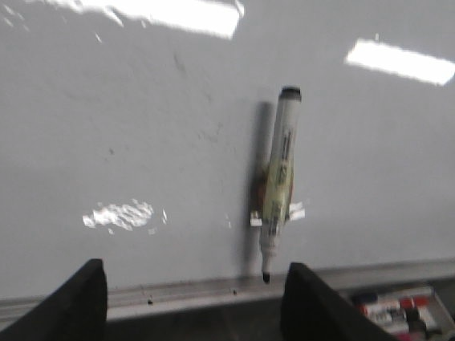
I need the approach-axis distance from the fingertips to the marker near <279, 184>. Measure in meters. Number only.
0.143
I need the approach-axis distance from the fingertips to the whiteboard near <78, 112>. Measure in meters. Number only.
0.118
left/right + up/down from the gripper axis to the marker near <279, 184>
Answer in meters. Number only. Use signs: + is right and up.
0.055, -0.024
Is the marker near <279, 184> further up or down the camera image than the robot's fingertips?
up
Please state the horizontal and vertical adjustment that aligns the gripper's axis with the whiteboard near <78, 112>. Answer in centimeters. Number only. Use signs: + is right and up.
-6.3, 2.9
